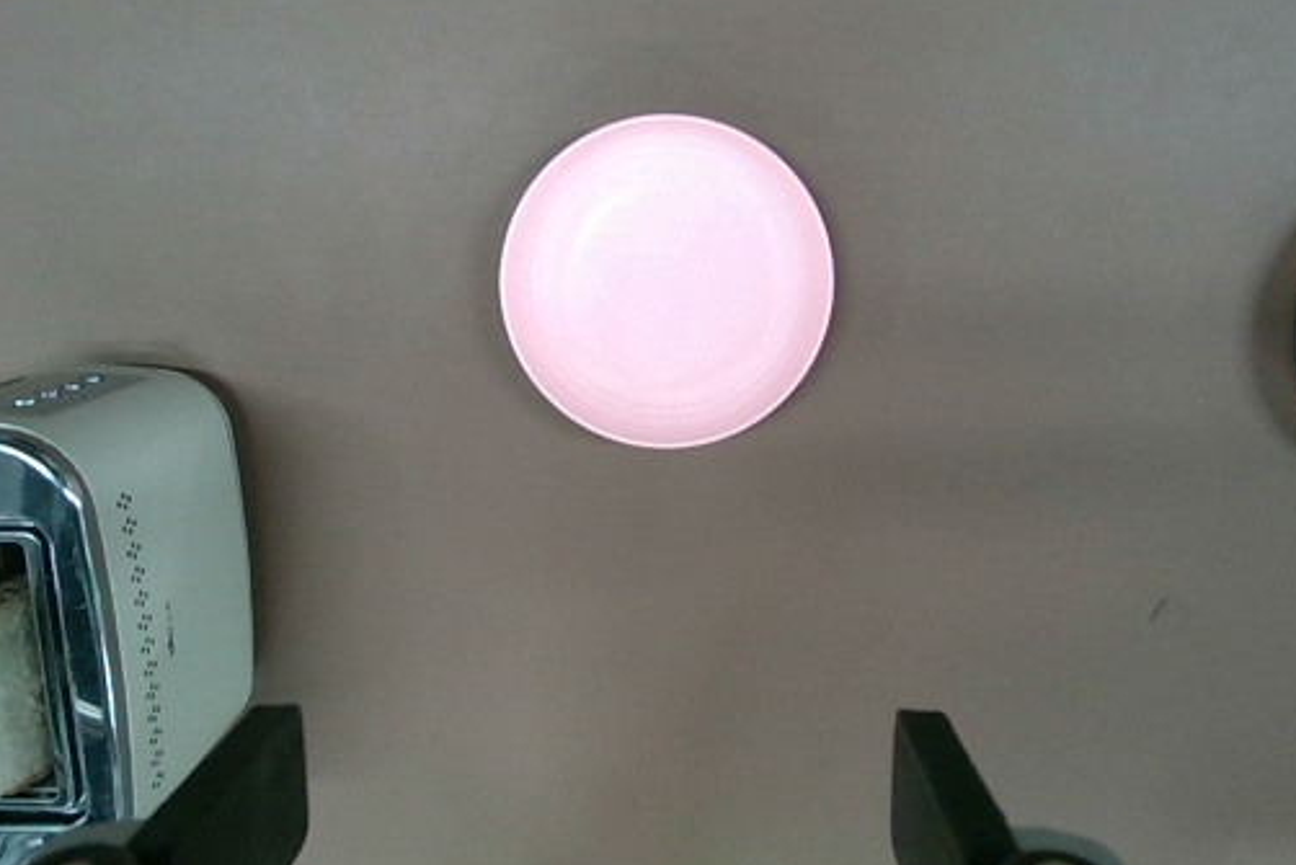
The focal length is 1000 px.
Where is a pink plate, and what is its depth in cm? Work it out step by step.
Pixel: (667, 280)
Endpoints: (550, 164), (784, 398)
Apparent size = √((784 − 550)² + (398 − 164)²) = 331 px
True size ≈ 19.6 cm
Distance = focal length × true size / apparent size = 1000 × 19.6 / 331 = 59.2 cm
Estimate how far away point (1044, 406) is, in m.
0.629
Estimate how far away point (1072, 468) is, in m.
0.636
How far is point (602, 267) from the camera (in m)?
0.607
